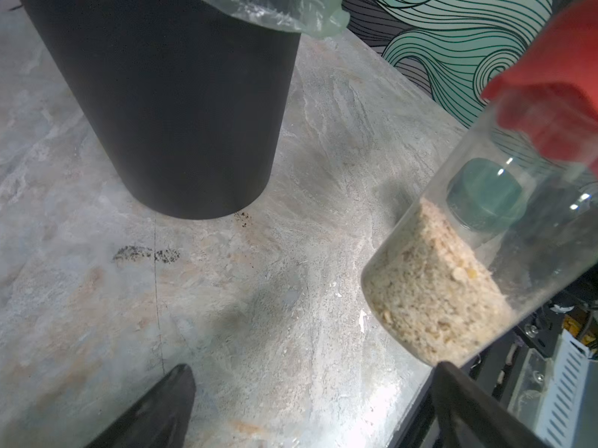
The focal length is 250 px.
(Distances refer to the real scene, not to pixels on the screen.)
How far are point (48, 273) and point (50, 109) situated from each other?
0.208 metres

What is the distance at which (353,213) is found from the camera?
34.7 centimetres

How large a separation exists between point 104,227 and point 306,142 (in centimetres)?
27.6

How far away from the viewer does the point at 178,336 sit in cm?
23.3

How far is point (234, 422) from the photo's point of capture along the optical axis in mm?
210

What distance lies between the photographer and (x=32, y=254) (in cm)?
24.2

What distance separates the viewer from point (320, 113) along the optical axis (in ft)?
1.456

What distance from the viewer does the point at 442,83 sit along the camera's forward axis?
60.9 centimetres

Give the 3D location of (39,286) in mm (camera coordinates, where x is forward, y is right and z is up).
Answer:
(231, -225, -51)

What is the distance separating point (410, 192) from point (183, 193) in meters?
0.324

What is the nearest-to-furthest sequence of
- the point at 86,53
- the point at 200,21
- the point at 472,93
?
the point at 200,21 < the point at 86,53 < the point at 472,93

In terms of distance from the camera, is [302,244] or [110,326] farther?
[302,244]

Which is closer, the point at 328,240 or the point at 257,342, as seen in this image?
the point at 257,342

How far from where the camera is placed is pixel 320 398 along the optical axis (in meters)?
0.230

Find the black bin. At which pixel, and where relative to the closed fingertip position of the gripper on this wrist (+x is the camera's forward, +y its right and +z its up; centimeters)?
(177, 117), offset (8.9, -9.0, 12.2)

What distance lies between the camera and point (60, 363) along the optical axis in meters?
0.208

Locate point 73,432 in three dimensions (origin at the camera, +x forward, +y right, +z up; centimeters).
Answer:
(19.0, -16.3, -14.3)

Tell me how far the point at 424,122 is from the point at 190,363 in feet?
1.816
